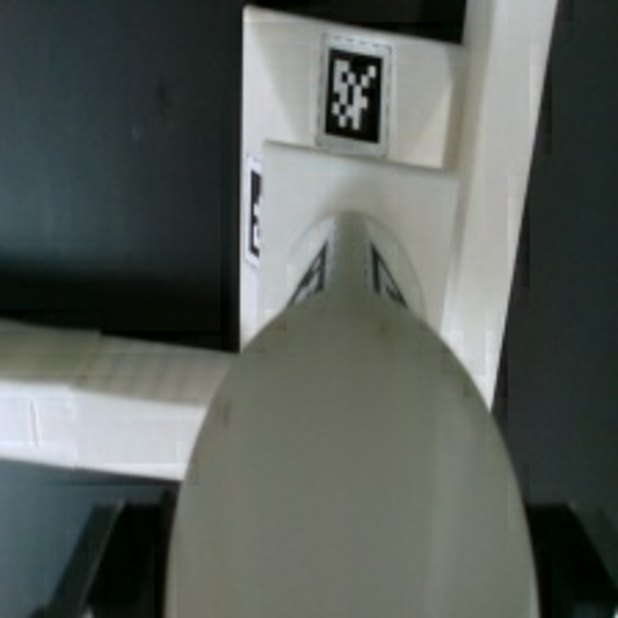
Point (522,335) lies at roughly 0.205 m from the camera.
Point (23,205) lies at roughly 0.191 m from the camera.
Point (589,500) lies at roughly 0.225 m from the camera.
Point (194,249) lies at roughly 0.195 m from the camera.
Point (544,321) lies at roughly 0.203 m from the camera.
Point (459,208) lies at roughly 0.168 m from the camera.
